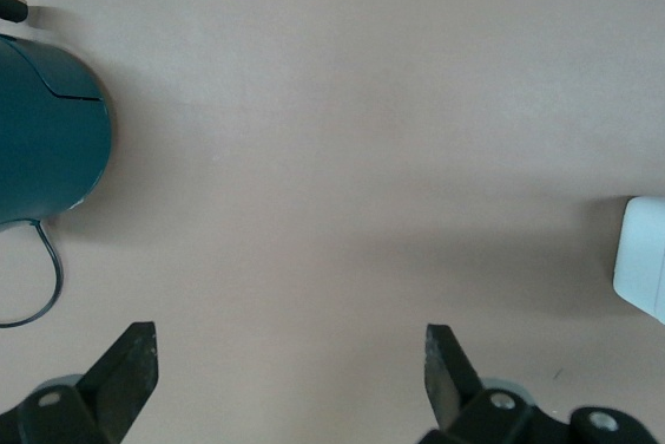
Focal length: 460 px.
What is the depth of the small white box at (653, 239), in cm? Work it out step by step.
Actual span ≈ 14.6 cm
Edge pixels: (653, 197), (653, 315)
Apparent span = 315 − 197 = 118 px
Depth = focal length × actual span ÷ apparent span = 460 × 14.6 ÷ 118 = 56.9 cm
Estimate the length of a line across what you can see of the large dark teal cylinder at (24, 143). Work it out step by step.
Actual span ≈ 19.9 cm
Edge pixels: (24, 40), (24, 221)
Apparent span = 221 − 40 = 181 px
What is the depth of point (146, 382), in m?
0.141
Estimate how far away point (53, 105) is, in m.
0.484
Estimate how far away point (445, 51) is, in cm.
59.4
